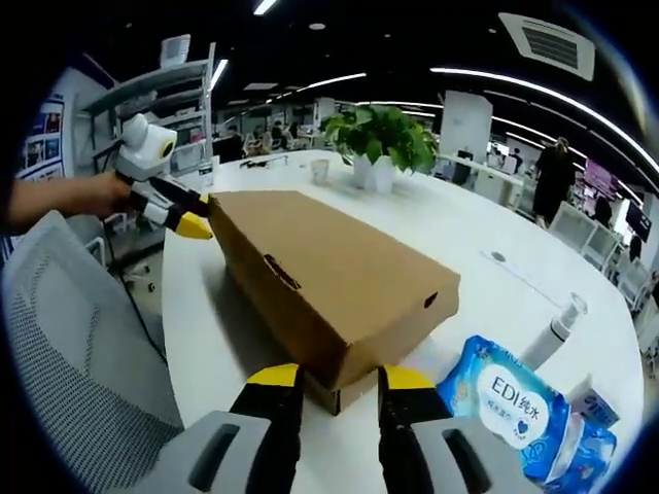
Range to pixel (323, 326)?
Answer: About 9.8 cm.
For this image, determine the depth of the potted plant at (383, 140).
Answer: About 53.7 cm.
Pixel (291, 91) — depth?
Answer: About 480.9 cm.
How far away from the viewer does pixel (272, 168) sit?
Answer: About 98.0 cm.
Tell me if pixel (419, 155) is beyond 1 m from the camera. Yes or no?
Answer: No.
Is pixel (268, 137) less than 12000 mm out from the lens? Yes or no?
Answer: Yes.
